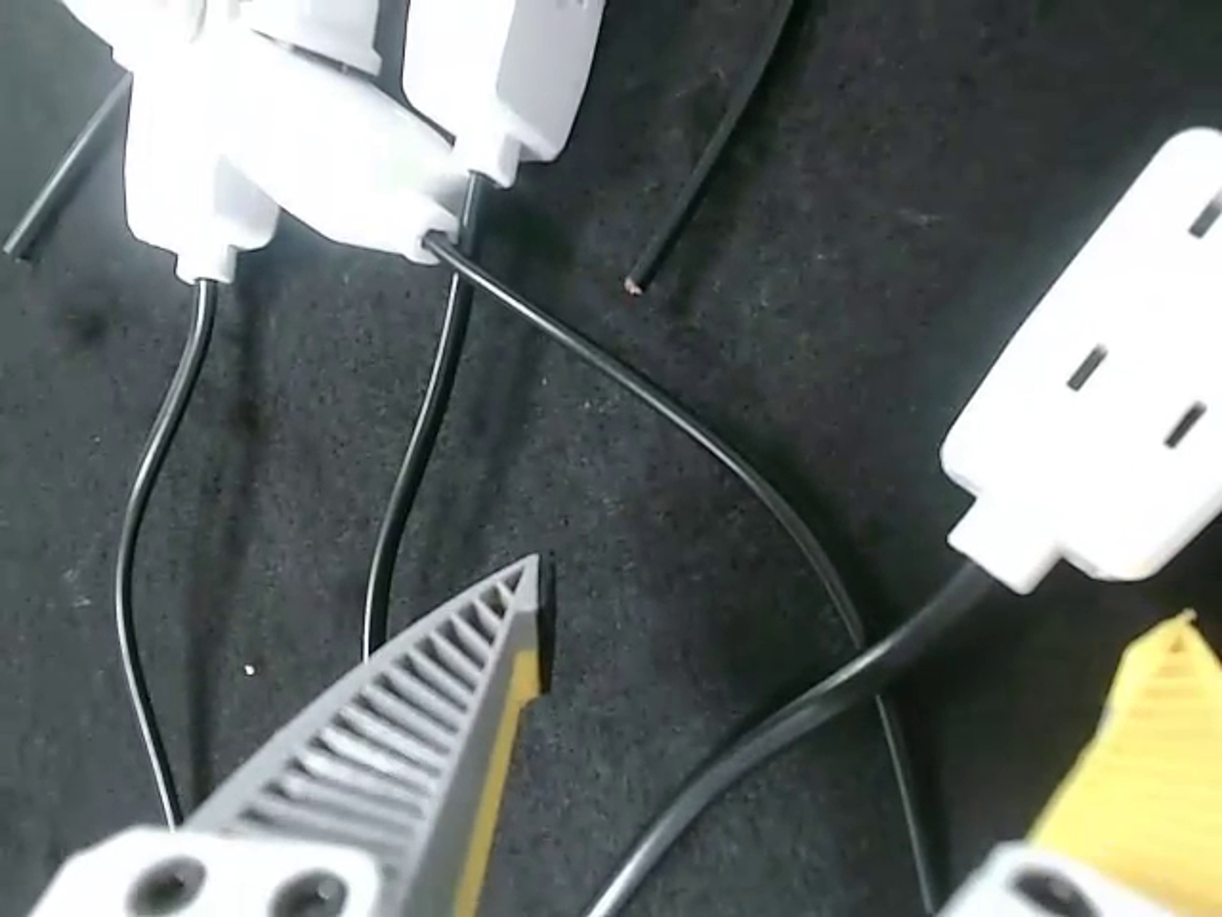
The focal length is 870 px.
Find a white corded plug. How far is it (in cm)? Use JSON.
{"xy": [493, 67], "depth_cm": 13.9}
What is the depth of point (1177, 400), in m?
0.103
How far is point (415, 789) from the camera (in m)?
0.085
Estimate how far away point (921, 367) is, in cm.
13.1
